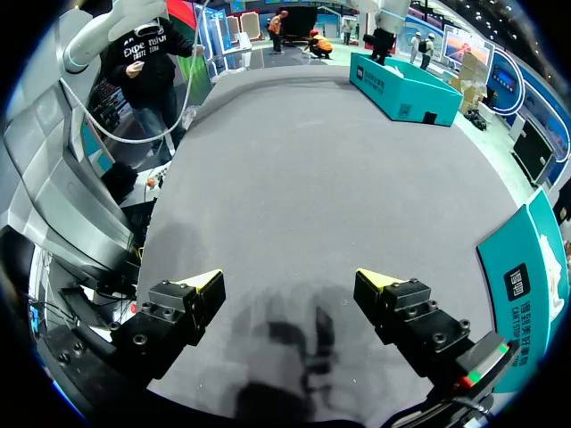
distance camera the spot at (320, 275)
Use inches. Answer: 9.1 in.
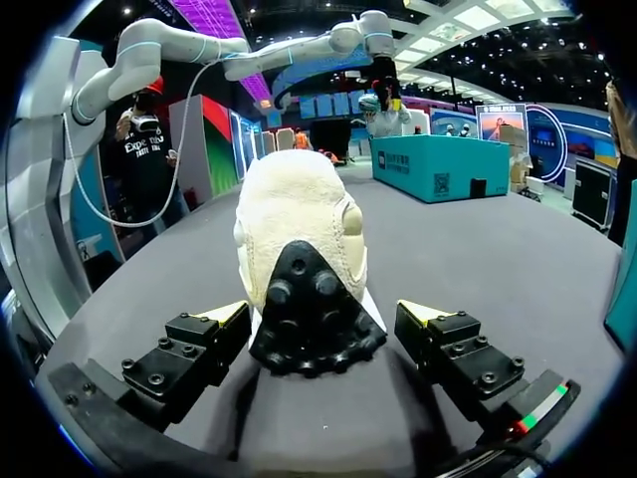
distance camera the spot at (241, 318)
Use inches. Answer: 4.1 in.
